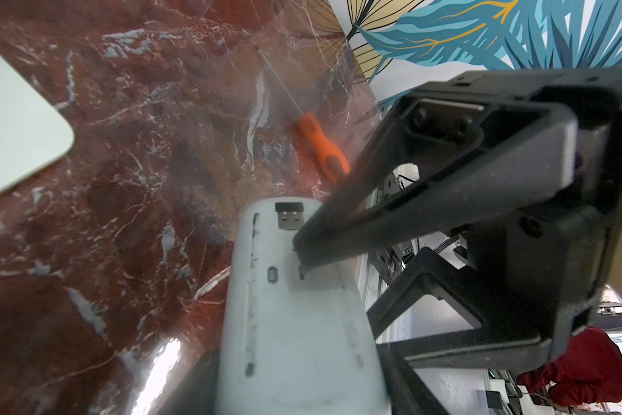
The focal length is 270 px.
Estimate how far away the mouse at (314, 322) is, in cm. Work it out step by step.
Physical size ≈ 5.0 cm
Opposite edges: (224, 322), (368, 322)
Size in the image = 368 − 224 = 144 px
Distance = focal length × physical size ÷ size in the image = 270 × 5.0 ÷ 144 = 9.4 cm
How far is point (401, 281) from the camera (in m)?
0.147
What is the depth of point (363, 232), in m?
0.087
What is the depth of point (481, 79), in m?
0.107
